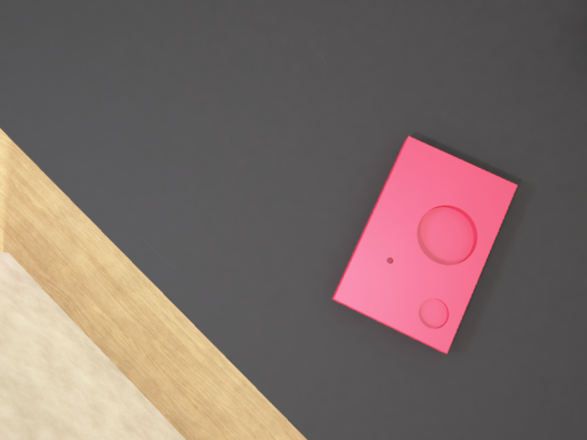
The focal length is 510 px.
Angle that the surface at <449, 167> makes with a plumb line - 90°
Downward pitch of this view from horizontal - 81°
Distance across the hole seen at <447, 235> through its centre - 0.04 m
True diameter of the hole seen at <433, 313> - 0.02 m
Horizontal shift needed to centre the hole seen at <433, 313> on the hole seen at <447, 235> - 0.05 m
